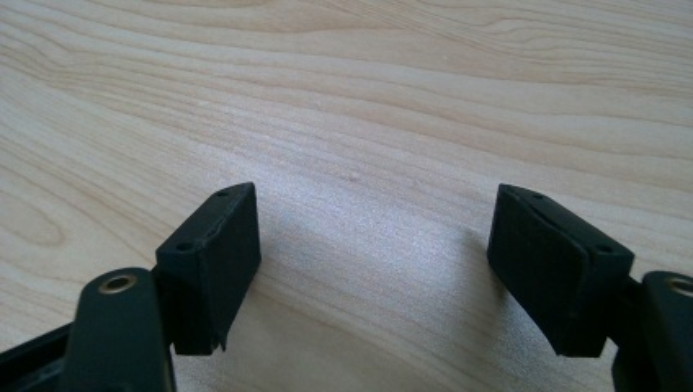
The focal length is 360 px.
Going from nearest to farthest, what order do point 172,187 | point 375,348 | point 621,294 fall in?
point 621,294 < point 375,348 < point 172,187

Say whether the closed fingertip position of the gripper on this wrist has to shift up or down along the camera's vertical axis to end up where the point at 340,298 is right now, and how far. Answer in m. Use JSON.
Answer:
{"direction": "down", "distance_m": 0.022}

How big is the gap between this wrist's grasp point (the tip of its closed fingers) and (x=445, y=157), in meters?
0.033

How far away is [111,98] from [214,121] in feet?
0.140

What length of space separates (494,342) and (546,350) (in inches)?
0.53

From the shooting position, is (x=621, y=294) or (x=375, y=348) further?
(x=375, y=348)

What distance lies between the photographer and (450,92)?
135mm

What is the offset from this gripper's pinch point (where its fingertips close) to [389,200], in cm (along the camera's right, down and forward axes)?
(0.5, -0.5, 0.1)

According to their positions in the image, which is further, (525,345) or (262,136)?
(262,136)

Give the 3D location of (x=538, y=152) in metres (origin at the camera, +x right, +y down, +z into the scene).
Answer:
(0.066, -0.015, 0.122)

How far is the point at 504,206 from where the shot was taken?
0.084m

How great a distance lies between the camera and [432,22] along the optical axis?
15.5 cm

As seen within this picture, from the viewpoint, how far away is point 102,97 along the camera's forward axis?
13.4 centimetres

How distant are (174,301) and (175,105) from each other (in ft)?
0.308

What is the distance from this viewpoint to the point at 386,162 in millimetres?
120

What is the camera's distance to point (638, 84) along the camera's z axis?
0.138 metres

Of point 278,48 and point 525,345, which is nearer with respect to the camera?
point 525,345

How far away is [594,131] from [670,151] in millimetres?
25

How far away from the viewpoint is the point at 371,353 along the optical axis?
3.62 inches

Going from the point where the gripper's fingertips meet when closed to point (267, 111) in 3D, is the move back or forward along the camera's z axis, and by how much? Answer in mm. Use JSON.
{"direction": "forward", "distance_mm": 18}

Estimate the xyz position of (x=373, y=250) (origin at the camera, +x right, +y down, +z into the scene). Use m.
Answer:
(0.008, 0.016, 0.105)

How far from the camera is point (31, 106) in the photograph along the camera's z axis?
132 mm

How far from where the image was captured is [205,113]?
130 millimetres

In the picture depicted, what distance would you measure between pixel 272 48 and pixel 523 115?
0.103 meters

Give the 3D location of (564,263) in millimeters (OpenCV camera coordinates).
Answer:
(41, 13, 65)

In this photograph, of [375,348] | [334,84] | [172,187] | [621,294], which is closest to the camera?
[621,294]

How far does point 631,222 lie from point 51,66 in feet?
0.717
